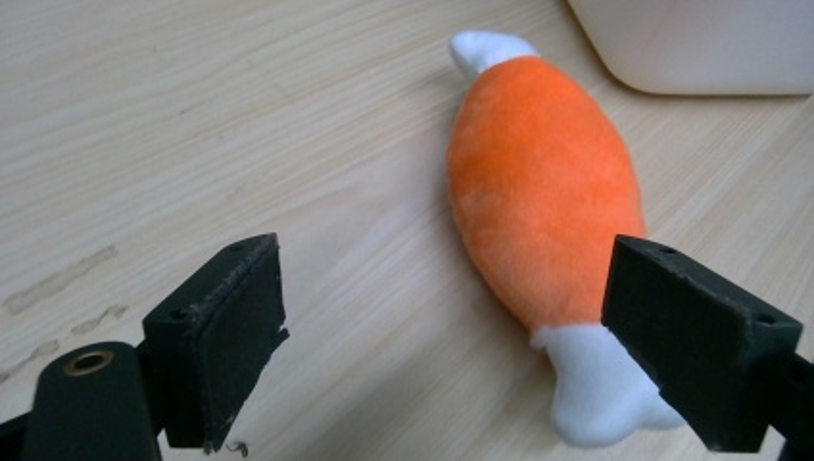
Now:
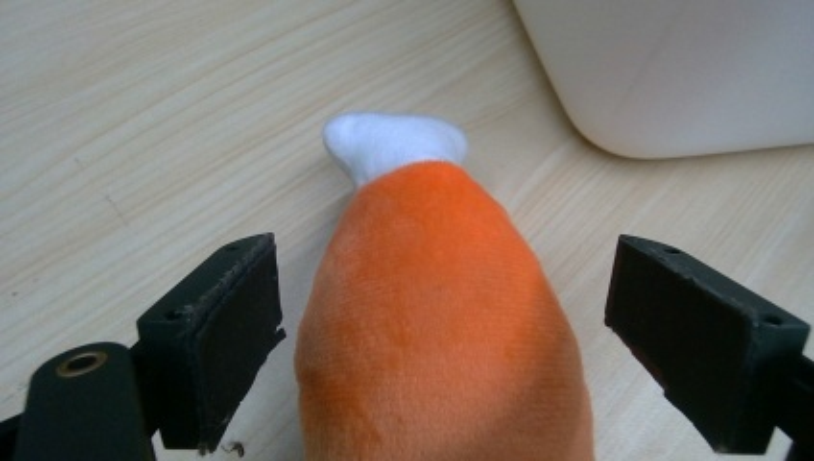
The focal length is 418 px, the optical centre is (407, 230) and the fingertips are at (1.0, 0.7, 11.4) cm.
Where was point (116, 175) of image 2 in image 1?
[279, 72]
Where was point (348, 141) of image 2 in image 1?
[471, 45]
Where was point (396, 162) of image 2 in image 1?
[507, 56]
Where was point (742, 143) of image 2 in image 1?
[726, 86]
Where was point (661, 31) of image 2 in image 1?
out of view
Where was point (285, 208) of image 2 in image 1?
[406, 103]
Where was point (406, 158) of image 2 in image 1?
[513, 55]
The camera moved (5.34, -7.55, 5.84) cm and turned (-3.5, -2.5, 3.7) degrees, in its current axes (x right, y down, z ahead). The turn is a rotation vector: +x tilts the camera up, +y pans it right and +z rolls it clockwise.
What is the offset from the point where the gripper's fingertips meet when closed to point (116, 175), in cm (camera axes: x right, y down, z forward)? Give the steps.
In image 1: (279, 72)
Lens distortion: small
Without the rotation = (279, 72) rotated by (3.5, 2.5, -3.7) degrees = (285, 53)
Parallax in x = 285 - 116 = 169 px
Pixels from centre = 285 - 407 = -122 px
Depth = (focal length * move right - pixels from centre * move ahead) / parallax = (418 * 5.34 - (-122) * 5.84) / 169 = (2232.12 - (-712.48)) / 169 = 2944.6 / 169 = 17.4 cm
Right of the camera ≈ -12.3 cm
Down from the camera ≈ -2.3 cm
From the fingertips = (right, down, depth) - fingertips = (-12.3, -2.3, 17.4) - (1.0, 0.7, 11.4) = (-13.3, -3.0, 6.0) cm
Would the fingertips close on that exact spot? no
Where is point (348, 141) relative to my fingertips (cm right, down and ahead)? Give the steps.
In image 1: (471, 45)
Lens distortion: small
Without the rotation = (471, 45) rotated by (3.5, 2.5, -3.7) degrees = (479, 8)
Parallax in y = 8 - 141 = -133 px
Pixels from centre = 8 - 230 = -222 px
Depth = (focal length * move down - pixels from centre * move ahead) / parallax = (418 * (-7.55) - (-222) * 5.84) / (-133) = (-3155.9 - (-1296.48)) / (-133) = -1859.42 / (-133) = 14.0 cm
Right of the camera = (x - centre x) * depth / focal length = (348 - 407) * 14.0 / 418 = -2.0 cm
Down from the camera = (y - centre y) * depth / focal length = (141 - 230) * 14.0 / 418 = -3.0 cm
From the fingertips = (right, down, depth) - fingertips = (-2.0, -3.0, 14.0) - (1.0, 0.7, 11.4) = (-3.0, -3.7, 2.6) cm
Would the fingertips close on that exact spot? no
